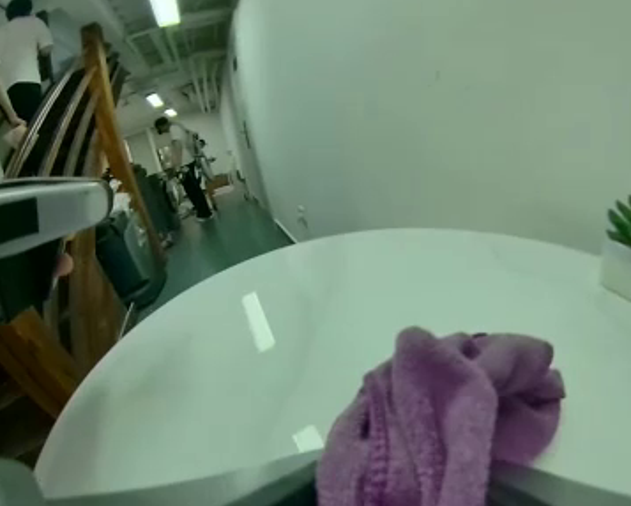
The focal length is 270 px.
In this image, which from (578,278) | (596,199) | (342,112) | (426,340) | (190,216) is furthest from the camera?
(190,216)

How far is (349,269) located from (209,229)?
359.7cm

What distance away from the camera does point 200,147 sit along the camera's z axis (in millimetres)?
3825

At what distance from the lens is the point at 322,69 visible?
91.1cm

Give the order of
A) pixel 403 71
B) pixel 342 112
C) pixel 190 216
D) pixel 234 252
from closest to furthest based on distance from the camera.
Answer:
pixel 403 71 → pixel 342 112 → pixel 234 252 → pixel 190 216

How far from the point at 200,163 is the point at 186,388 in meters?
4.217

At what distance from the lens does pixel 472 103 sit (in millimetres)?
387

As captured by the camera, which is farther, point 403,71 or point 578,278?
point 403,71

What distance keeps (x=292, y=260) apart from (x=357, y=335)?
153 millimetres

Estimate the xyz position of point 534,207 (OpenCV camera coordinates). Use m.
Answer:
(0.317, -0.085, 0.319)

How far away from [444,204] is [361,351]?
45.8 centimetres

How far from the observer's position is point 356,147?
32.63 inches

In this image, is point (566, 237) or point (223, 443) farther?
point (566, 237)

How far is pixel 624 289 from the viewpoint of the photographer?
130 mm

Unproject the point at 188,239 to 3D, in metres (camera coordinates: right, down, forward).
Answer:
(-1.587, -0.200, 3.440)

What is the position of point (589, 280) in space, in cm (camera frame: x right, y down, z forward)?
(24.9, 1.2, 16.6)

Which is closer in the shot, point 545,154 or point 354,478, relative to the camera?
point 354,478

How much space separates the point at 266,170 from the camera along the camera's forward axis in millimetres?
2549

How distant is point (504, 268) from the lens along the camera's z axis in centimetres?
21.3

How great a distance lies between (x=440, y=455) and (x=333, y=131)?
103.3 cm

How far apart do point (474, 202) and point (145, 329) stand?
521mm

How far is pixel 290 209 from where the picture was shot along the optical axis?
2011 millimetres

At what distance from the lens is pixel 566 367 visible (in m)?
0.104
